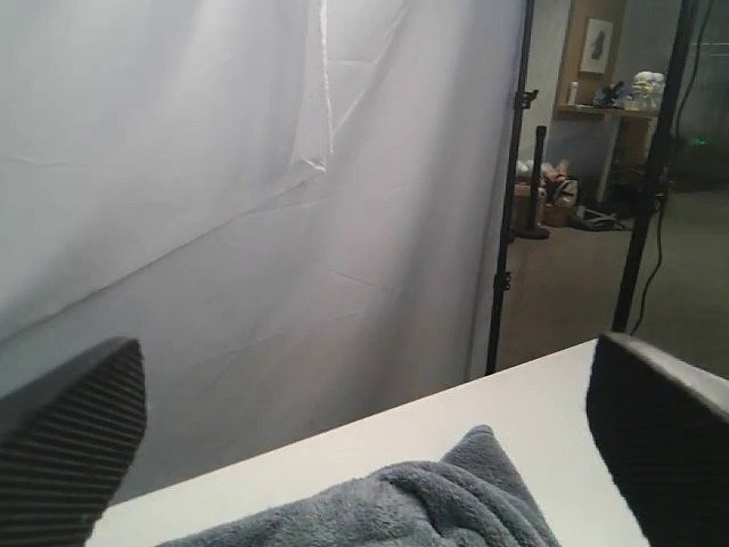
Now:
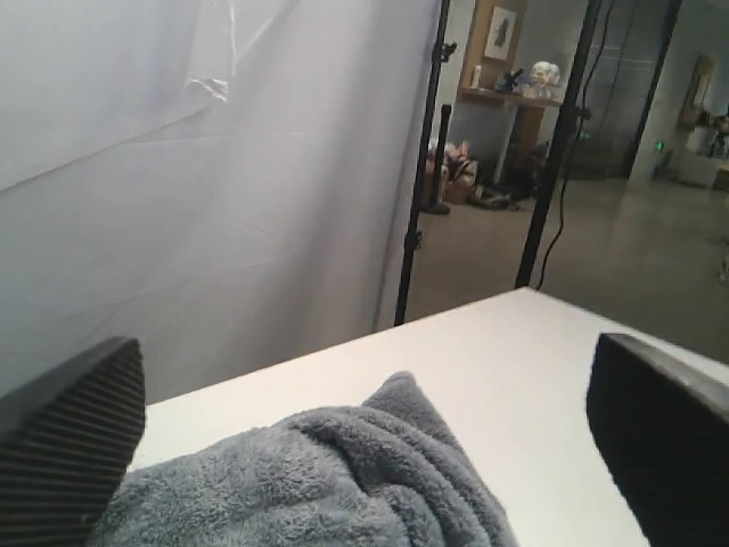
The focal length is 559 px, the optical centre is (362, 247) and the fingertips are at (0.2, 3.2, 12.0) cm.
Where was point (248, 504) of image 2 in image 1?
[350, 538]
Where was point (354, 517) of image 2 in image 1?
out of view
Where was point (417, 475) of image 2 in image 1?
[480, 522]
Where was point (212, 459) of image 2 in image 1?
[323, 503]
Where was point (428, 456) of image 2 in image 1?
[493, 506]
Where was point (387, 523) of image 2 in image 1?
out of view
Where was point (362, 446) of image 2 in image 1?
[437, 496]
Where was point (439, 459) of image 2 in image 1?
[501, 509]
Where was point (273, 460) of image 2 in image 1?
[368, 506]
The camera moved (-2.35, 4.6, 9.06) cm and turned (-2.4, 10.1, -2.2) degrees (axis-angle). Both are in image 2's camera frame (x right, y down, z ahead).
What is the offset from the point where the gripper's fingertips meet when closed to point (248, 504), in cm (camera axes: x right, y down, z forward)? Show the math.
In image 1: (350, 538)
Lens distortion: small
Without the rotation = (350, 538) rotated by (2.4, -10.1, 2.2) degrees = (240, 512)
Shift in x = 240 - 248 = -8 px, too small to triangulate
Depth ≈ 24.2 cm
Right of the camera ≈ -4.8 cm
Down from the camera ≈ 11.0 cm
Offset = (right, down, depth) - fingertips = (-4.8, 11.0, 24.2) - (0.2, 3.2, 12.0) = (-5.0, 7.8, 12.2) cm
Is that point where the fingertips would close? no
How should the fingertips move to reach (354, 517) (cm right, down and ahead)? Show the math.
In image 1: out of view, so can't triangulate
Depth ≈ 24.7 cm
Right of the camera = (x - centre x) * depth / focal length = (354 - 362) * 24.7 / 559 = -0.4 cm
Down from the camera = (y - centre y) * depth / focal length = (517 - 247) * 24.7 / 559 = 11.9 cm
Offset = (right, down, depth) - fingertips = (-0.4, 11.9, 24.7) - (0.2, 3.2, 12.0) = (-0.6, 8.7, 12.7) cm
Is that point where the fingertips would close? no
